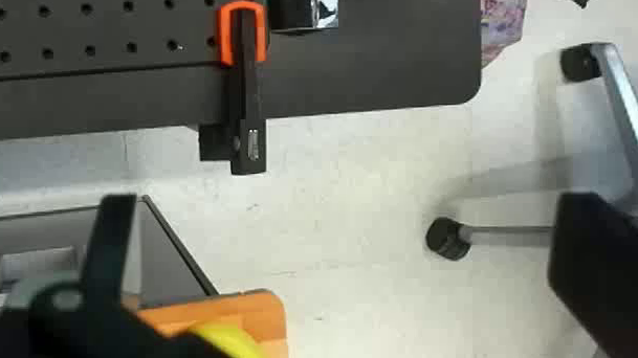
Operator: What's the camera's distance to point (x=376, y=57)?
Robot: Looking through the camera, point (x=376, y=57) is about 53.5 cm away.
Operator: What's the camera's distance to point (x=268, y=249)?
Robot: Looking through the camera, point (x=268, y=249) is about 132.6 cm away.
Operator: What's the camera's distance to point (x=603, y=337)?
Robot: Looking through the camera, point (x=603, y=337) is about 15.2 cm away.
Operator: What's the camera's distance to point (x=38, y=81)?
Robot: Looking through the camera, point (x=38, y=81) is about 45.5 cm away.
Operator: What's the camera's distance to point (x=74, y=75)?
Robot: Looking through the camera, point (x=74, y=75) is about 46.3 cm away.
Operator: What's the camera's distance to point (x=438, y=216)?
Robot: Looking through the camera, point (x=438, y=216) is about 143.2 cm away.
